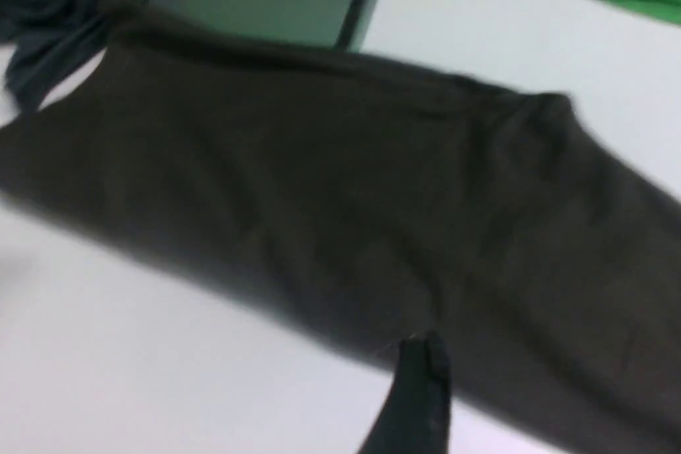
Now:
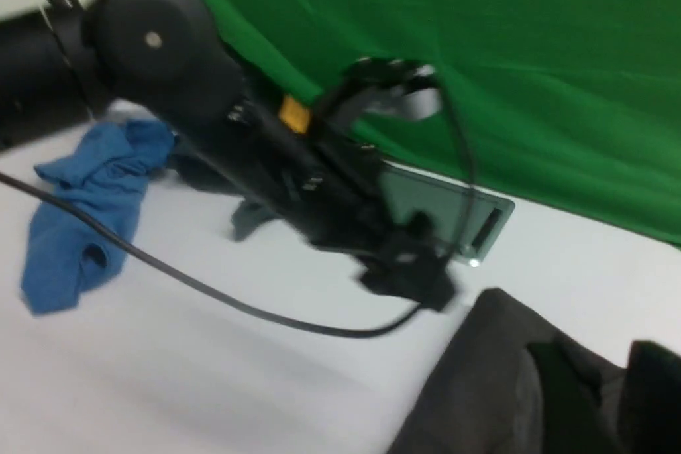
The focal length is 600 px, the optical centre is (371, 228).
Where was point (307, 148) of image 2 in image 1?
moved
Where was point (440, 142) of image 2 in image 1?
out of view
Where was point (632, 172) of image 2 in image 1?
out of view
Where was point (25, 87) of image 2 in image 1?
moved
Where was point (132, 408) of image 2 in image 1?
out of view
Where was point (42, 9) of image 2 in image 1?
moved
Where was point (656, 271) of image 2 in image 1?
[574, 36]
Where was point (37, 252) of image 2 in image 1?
out of view
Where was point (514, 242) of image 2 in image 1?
[389, 33]
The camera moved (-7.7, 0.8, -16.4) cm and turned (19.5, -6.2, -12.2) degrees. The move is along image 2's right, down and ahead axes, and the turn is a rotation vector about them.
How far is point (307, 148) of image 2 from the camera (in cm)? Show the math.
Same point in image 1: it moved, so can't triangulate
Depth by eye: about 36.5 cm
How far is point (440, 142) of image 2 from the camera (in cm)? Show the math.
Same point in image 1: out of view, so can't triangulate
Depth by eye: about 75.7 cm
